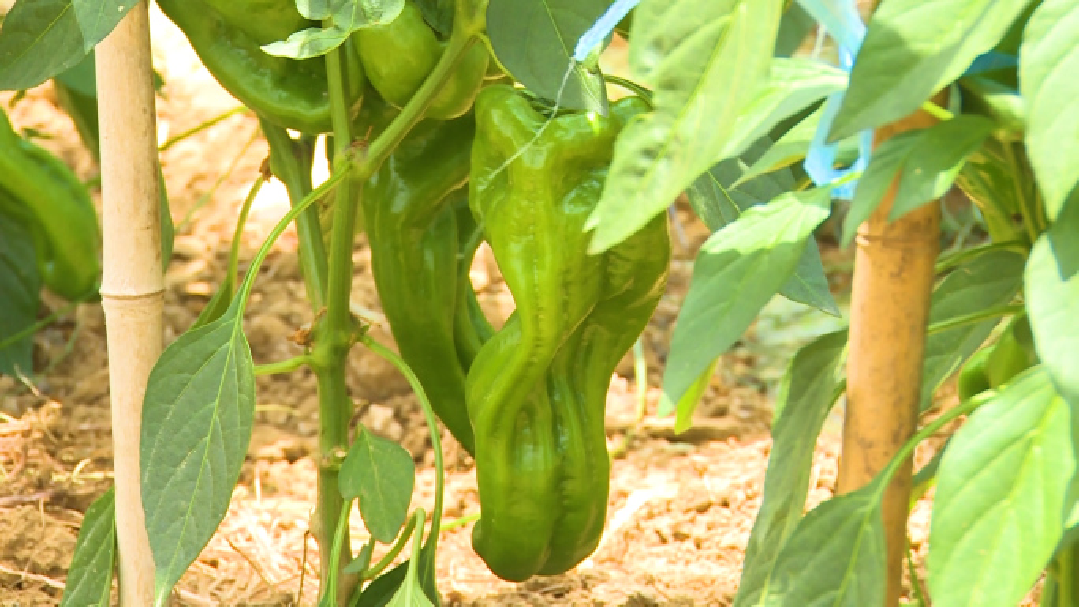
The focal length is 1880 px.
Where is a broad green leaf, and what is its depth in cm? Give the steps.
Position in the image: (739, 281)
Edges: (663, 396), (811, 189)
Span in pixels = √((811 - 663)² + (396 - 189)²) = 254 px
Physical span ≈ 7.6 cm
Depth = focal length × physical span / span in pixels = 1880 × 7.6 / 254 = 56.3 cm
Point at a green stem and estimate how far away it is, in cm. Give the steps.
Position in the image: (429, 426)
Edges: (366, 335), (433, 547)
Span in pixels = √((433 - 366)² + (547 - 335)²) = 222 px
Physical span ≈ 8.5 cm
Depth = focal length × physical span / span in pixels = 1880 × 8.5 / 222 = 72.0 cm
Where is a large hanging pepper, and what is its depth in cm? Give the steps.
Position in the image: (551, 331)
Edges: (541, 573), (560, 119)
Span in pixels = √((560 - 541)² + (573 - 119)²) = 454 px
Physical span ≈ 17.7 cm
Depth = focal length × physical span / span in pixels = 1880 × 17.7 / 454 = 73.3 cm
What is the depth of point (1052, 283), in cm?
52.9
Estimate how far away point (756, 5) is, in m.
0.489
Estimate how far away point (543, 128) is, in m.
0.687
